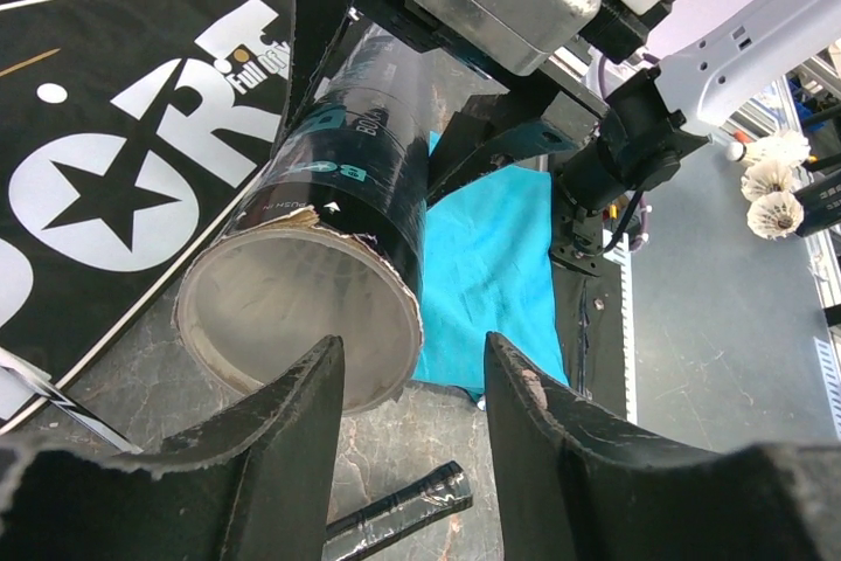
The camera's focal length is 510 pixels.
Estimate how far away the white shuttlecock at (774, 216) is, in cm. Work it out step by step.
True size ≈ 6.3 cm
Opposite edges: (764, 195), (784, 235)
Size in the image = sqrt((784 - 764)^2 + (235 - 195)^2) = 45 px
Distance from the camera = focal length * true size / size in the image = 510 * 6.3 / 45 = 71.4 cm
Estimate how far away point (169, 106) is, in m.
0.363
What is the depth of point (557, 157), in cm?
54.0
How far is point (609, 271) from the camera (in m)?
0.528
